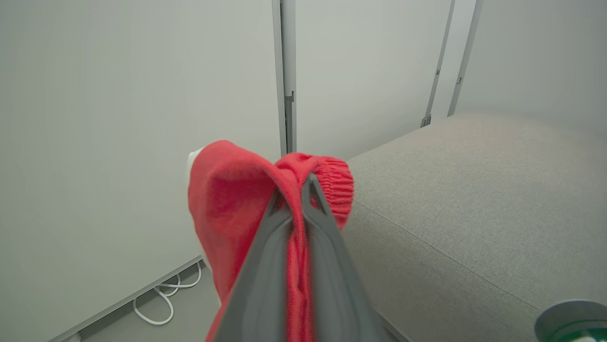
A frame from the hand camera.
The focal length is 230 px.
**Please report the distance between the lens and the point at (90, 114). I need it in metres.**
0.413

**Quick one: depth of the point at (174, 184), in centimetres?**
56.6

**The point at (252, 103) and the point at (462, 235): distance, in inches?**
22.2

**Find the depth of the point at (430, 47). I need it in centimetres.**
115.6

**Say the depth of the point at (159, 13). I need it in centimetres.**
43.4

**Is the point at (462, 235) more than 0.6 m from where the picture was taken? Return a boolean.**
False

